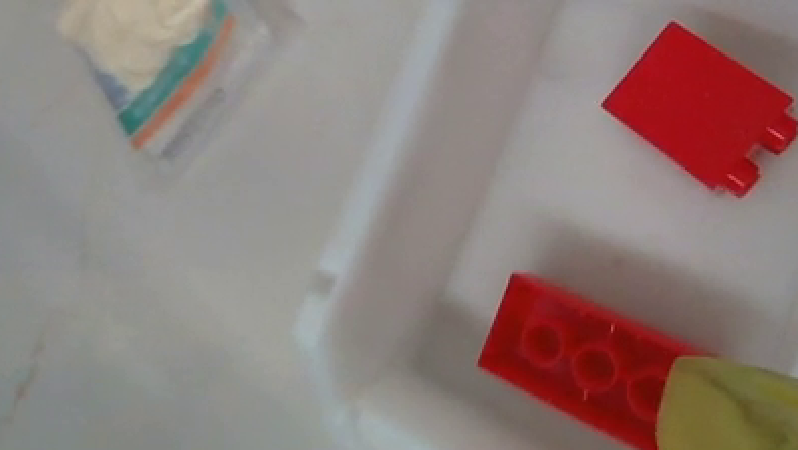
### please estimate depth for the red plastic building brick near <688, 97>
Reply in plain English.
Around 22.0 cm.

### How far ahead of the fingertips is the thin-walled white plastic bin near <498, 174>, measured along the gripper's pointing direction? Reply in plain English.
About 16.8 cm along the axis.

### What side-to-side motion aligns the claw with the red plastic building brick near <688, 97>? Reply in plain English.
Estimate: 10.5 cm right.

### Should you shift left or right to be lined up with the thin-walled white plastic bin? Reply in plain English.
Confirmed: right.

